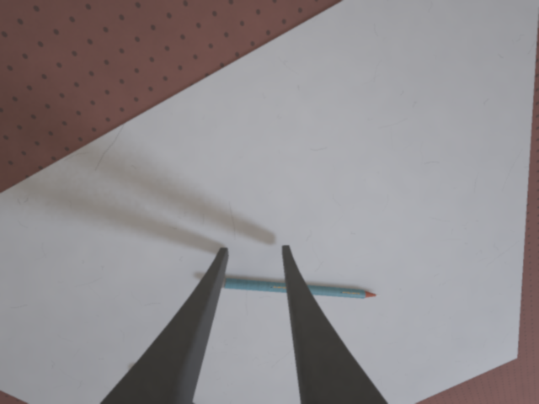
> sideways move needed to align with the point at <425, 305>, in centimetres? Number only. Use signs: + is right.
+15.9
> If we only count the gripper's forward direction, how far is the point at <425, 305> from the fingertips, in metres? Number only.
0.027
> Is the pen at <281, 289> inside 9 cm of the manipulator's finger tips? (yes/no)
yes
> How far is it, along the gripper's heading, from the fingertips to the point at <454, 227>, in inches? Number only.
0.9
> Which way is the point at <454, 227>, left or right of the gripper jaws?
right
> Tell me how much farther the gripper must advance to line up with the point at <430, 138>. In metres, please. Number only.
0.015
